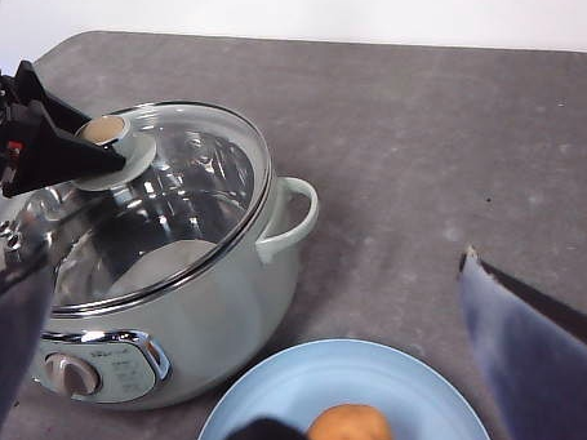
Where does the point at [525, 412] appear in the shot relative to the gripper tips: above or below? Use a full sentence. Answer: In the shot, the point at [525, 412] is below the gripper tips.
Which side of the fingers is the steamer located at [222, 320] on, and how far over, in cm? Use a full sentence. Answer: The TCP must translate sideways to align with the steamer located at [222, 320], by 2.3 cm left.
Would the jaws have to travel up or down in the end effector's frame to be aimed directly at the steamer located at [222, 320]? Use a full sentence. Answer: For pointing at the steamer located at [222, 320], the required vertical shift in gripper coordinates is down.
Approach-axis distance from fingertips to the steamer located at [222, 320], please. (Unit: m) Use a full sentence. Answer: To be level with the steamer located at [222, 320], the gripper must still advance 0.224 m.
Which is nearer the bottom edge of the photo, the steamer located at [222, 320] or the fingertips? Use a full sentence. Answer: The steamer located at [222, 320] is closer to the bottom edge than the fingertips.
